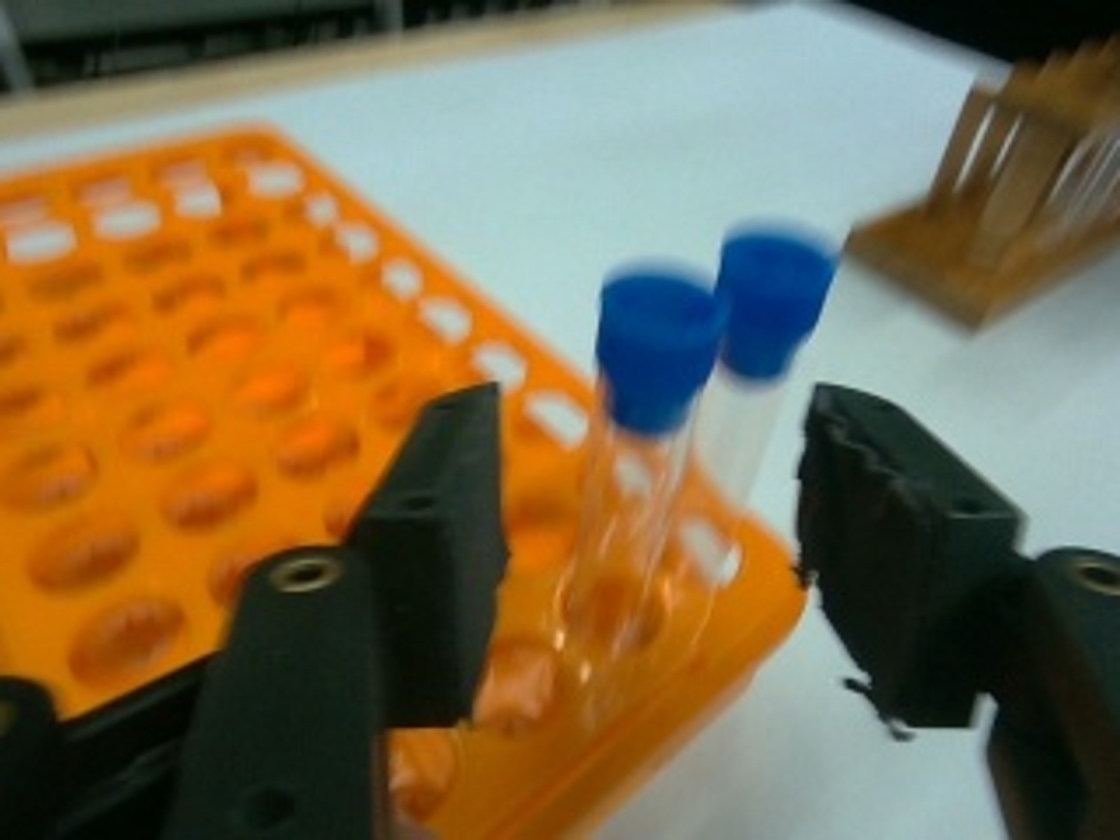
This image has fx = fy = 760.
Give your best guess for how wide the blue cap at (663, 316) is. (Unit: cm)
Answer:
1.5 centimetres, roughly.
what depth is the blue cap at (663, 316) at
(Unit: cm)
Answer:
Depth: 9.4 centimetres.
